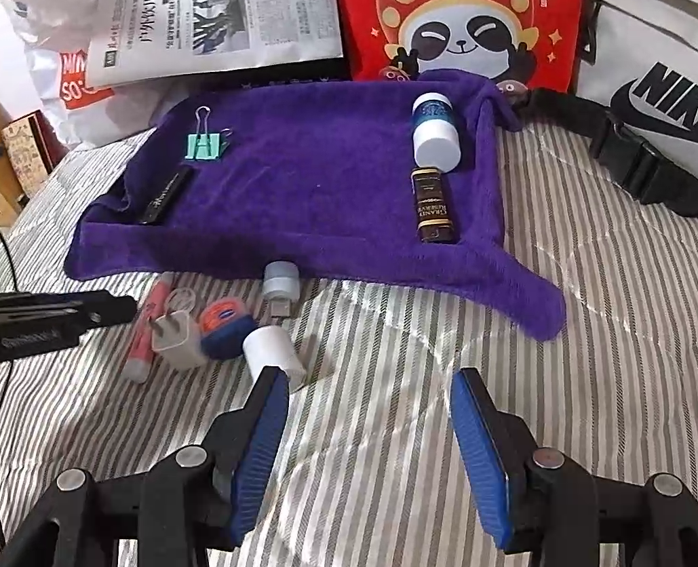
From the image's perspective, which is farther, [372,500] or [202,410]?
[202,410]

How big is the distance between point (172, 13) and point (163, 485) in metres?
0.452

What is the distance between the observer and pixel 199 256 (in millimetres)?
284

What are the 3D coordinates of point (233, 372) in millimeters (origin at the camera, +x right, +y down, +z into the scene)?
(-71, 55, 247)

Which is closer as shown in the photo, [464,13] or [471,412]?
[471,412]

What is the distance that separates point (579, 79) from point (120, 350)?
1.522ft

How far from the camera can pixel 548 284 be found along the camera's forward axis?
8.53 inches

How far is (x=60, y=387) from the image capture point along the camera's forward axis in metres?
0.259

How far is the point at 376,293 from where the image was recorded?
263 millimetres

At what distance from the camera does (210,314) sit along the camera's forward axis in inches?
9.98

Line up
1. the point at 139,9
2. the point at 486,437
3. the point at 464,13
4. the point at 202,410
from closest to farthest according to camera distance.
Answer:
the point at 486,437, the point at 202,410, the point at 464,13, the point at 139,9

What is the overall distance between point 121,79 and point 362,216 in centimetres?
28.7

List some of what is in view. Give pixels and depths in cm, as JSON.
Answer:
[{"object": "newspaper", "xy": [226, 1], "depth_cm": 34.0}]

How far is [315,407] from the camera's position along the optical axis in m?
0.225

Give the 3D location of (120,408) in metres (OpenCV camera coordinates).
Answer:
(-0.154, 0.084, 0.242)

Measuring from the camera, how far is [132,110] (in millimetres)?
439

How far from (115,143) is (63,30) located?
0.191 metres

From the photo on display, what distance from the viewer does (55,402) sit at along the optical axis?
25.1cm
